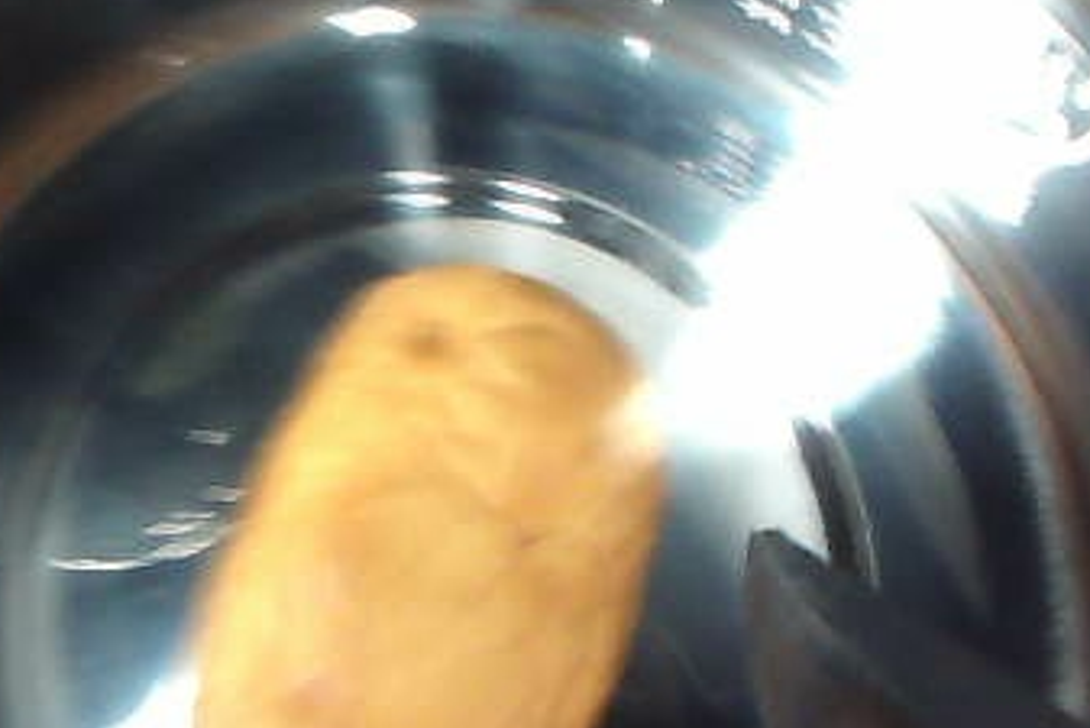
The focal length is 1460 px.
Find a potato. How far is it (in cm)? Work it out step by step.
Pixel: (418, 609)
Endpoints: (221, 562), (602, 709)
Span in pixels = √((602 − 221)² + (709 − 562)²) = 408 px
True span ≈ 4.8 cm
Distance from the camera = focal length × true span ÷ span in pixels = 1460 × 4.8 ÷ 408 = 17.2 cm
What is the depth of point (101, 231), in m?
0.250
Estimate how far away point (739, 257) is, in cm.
22.5
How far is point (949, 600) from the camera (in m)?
0.208
